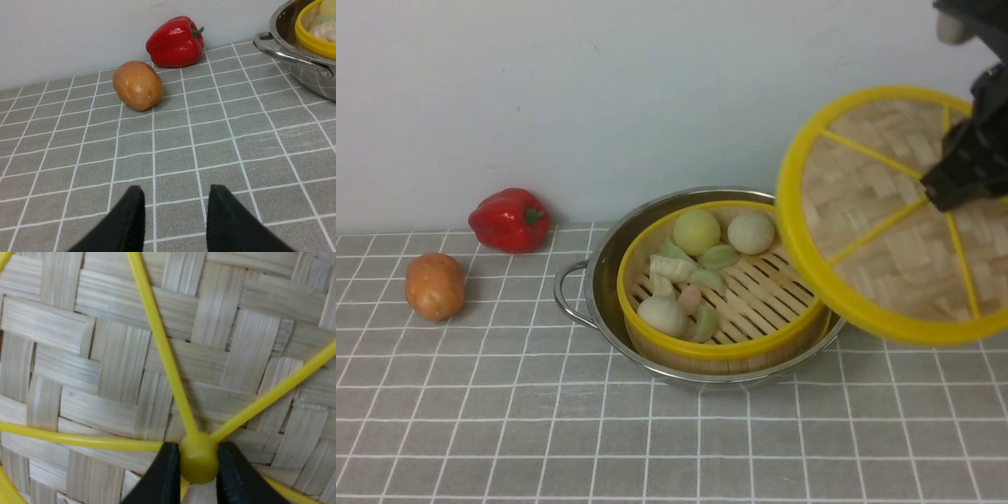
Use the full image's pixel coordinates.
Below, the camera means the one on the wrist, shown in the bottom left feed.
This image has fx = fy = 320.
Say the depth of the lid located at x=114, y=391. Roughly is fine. Approximately 0.13 m
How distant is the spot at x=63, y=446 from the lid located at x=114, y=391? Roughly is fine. Approximately 0.04 m
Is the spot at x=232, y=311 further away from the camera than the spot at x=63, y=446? No
